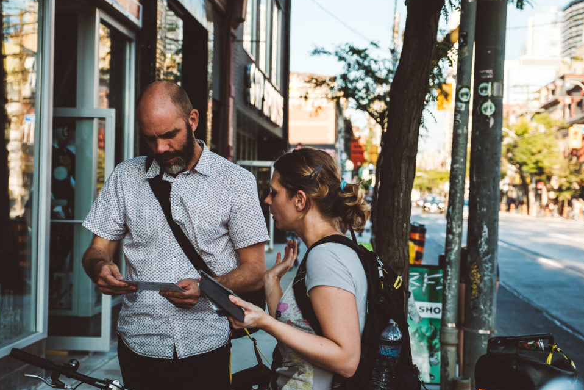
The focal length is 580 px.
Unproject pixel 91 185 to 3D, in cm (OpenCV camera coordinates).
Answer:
(-220, -10, 641)

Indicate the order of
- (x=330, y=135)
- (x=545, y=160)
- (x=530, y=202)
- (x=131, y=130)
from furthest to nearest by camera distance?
(x=530, y=202) → (x=545, y=160) → (x=330, y=135) → (x=131, y=130)

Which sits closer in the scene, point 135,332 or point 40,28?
point 135,332

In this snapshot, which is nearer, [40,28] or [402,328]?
[402,328]

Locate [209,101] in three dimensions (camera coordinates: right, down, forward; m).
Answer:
(-1.33, -1.50, 9.40)

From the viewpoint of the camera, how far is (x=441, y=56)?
6186mm

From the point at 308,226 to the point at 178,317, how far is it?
677 mm

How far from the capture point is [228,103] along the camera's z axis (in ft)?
37.1

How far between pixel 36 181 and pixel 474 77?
12.9ft

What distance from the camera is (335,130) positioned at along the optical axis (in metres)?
42.7

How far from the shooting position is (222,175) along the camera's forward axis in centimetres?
241

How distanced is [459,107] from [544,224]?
120ft

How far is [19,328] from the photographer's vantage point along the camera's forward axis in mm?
5084

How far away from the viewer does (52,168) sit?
21.2ft

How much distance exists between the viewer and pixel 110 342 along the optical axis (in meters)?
6.56

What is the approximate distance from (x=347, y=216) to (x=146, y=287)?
723mm

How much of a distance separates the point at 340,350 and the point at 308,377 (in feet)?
0.75

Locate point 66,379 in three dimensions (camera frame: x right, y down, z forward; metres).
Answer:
(-2.12, 1.73, 5.47)

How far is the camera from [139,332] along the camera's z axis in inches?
90.9

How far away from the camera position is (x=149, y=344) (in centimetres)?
230

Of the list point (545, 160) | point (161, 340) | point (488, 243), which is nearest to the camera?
point (161, 340)

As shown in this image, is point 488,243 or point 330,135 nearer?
point 488,243

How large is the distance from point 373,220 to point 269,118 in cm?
1163
